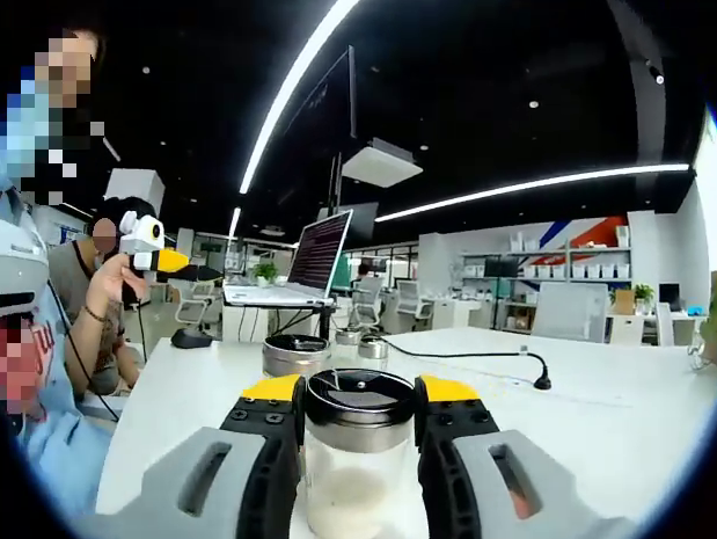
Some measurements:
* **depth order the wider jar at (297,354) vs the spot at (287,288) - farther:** spot at (287,288)
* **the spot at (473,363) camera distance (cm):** 51
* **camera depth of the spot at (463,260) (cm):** 507
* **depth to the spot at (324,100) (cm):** 61
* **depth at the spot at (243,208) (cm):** 502
